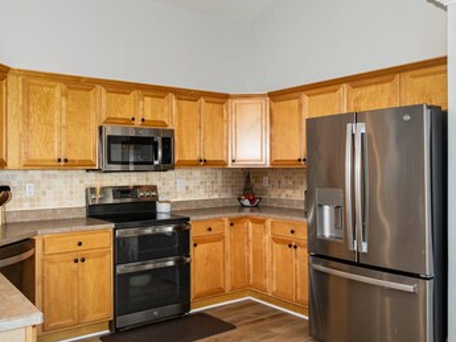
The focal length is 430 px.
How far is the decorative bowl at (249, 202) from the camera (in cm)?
500.0
